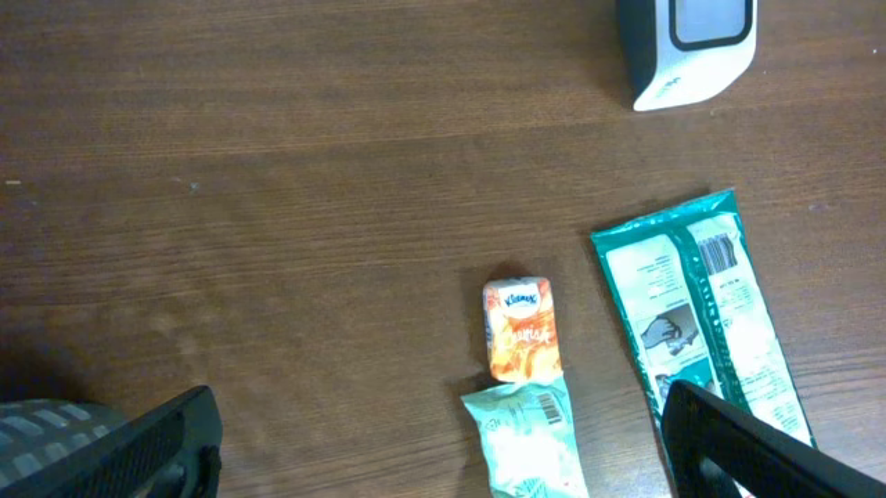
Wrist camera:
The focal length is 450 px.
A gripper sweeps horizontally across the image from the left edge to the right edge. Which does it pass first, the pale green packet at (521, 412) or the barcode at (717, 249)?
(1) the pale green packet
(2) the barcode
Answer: 1
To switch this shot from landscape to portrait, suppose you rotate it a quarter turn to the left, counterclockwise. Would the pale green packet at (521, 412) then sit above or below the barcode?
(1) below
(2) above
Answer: 1
